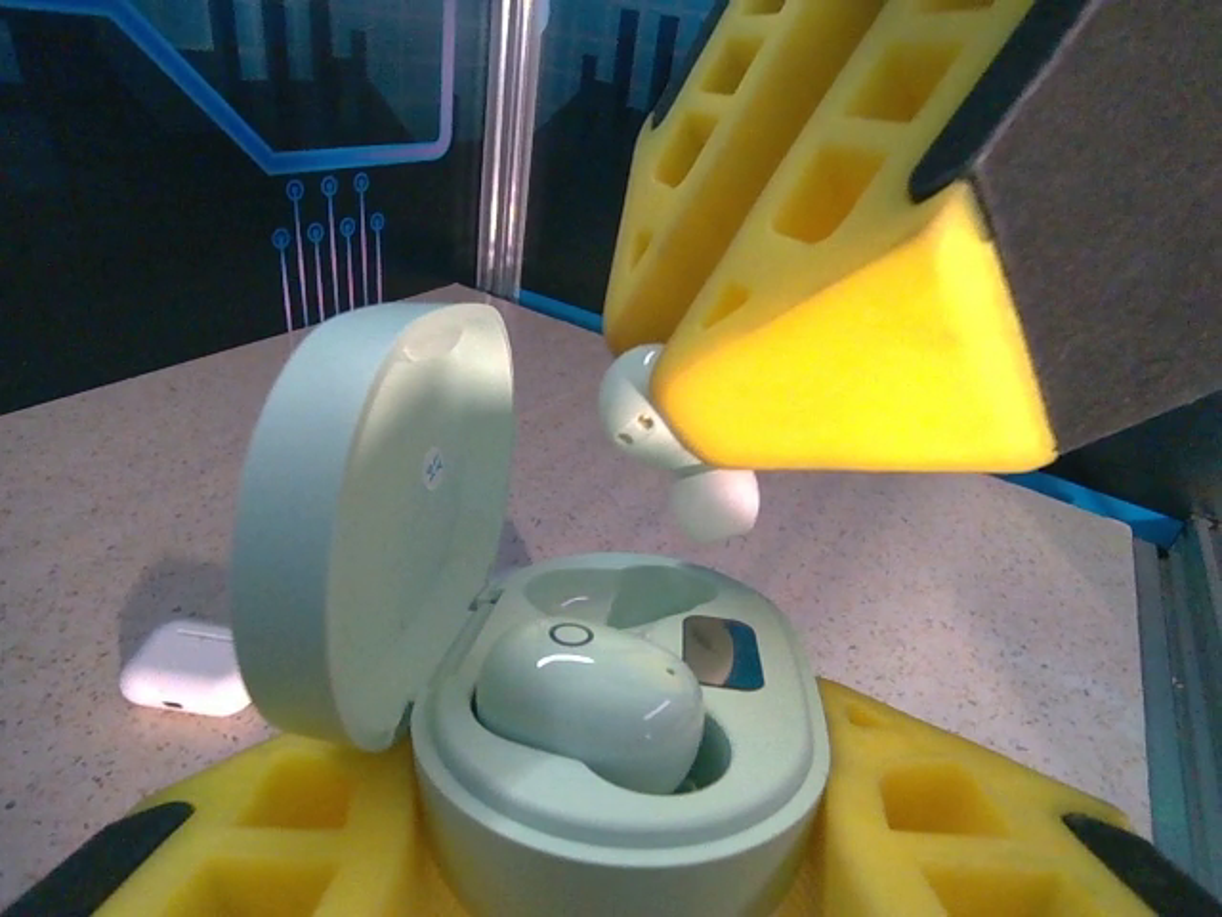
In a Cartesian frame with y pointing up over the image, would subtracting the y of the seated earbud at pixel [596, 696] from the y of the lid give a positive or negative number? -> positive
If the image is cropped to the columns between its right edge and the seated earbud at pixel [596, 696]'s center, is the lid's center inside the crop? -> no
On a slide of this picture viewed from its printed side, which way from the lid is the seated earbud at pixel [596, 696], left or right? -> right
